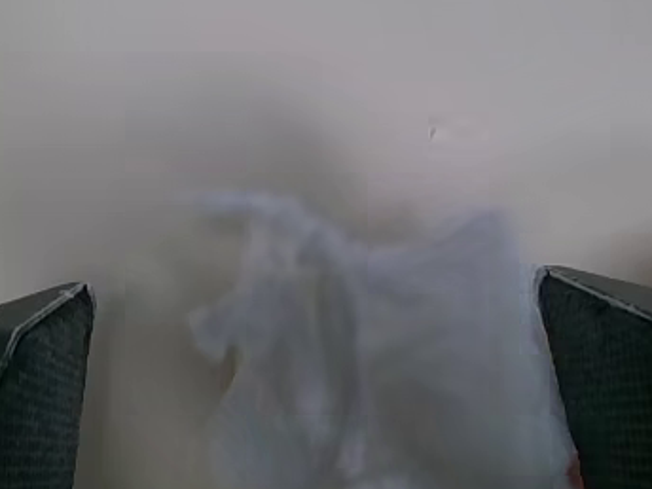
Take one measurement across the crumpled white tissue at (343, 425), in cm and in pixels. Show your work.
True span ≈ 4.5 cm
Endpoints: (218, 460), (550, 369)
Span in the image = √((550 - 218)² + (460 - 369)²) = 344 px
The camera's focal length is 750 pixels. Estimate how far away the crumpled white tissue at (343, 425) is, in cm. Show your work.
Depth = focal length · true span / span in the image = 750 · 4.5 / 344 = 9.8 cm
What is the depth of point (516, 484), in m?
0.089
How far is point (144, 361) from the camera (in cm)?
11.0
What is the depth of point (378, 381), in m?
0.098
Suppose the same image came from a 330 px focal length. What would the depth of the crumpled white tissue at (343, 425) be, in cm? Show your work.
Depth = focal length · true span / span in the image = 330 · 4.5 / 344 = 4.3 cm
